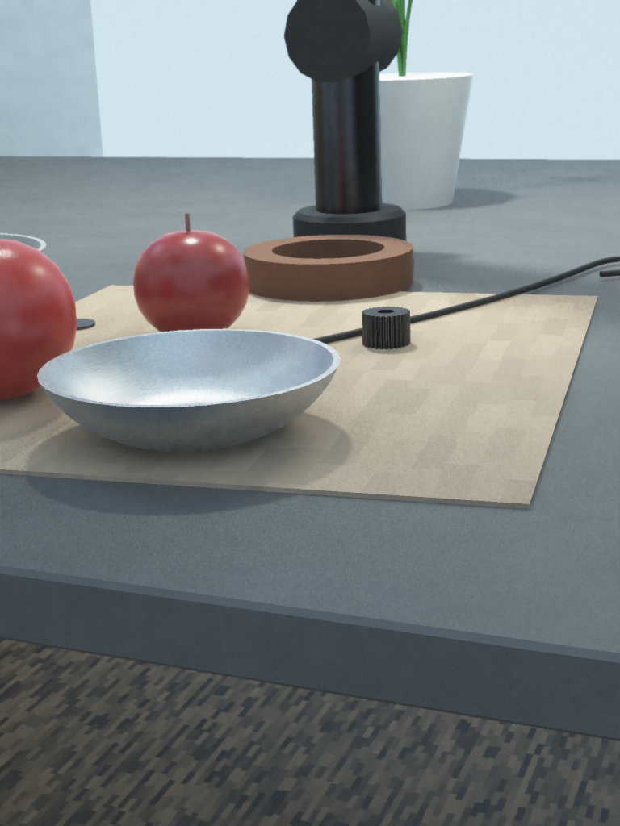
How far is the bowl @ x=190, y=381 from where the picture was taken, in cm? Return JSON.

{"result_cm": 61.3}

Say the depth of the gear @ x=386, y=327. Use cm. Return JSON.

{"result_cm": 69.6}

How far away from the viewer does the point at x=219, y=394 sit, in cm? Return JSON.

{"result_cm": 60.6}

